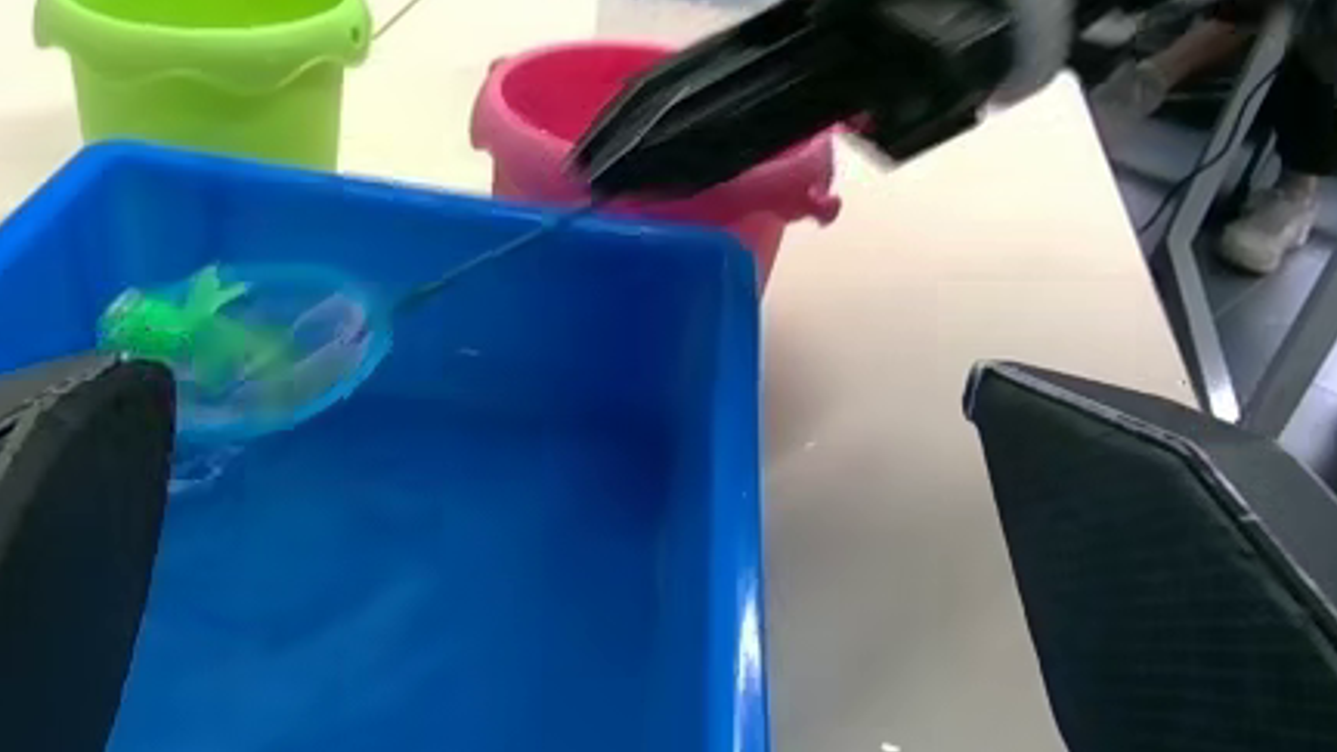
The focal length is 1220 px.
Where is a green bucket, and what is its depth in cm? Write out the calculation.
Location: (202, 44)
Edges: (34, 25), (350, 65)
Span in the image = √((350 - 34)² + (65 - 25)²) = 319 px
Actual span ≈ 10.6 cm
Depth = focal length · actual span / span in the image = 1220 · 10.6 / 319 = 40.5 cm
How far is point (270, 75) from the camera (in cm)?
39.3
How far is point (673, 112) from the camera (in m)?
0.314
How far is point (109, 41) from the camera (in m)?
0.386
